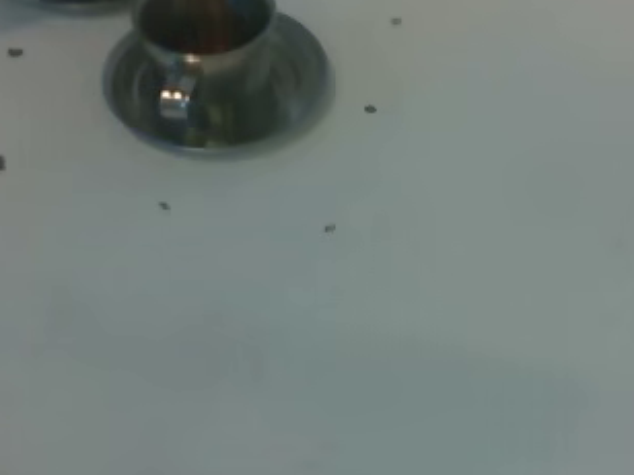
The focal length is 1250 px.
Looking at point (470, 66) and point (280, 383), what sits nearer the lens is point (280, 383).
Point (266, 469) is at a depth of 41 cm.
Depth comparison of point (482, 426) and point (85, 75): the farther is point (85, 75).
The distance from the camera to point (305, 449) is 42 cm.
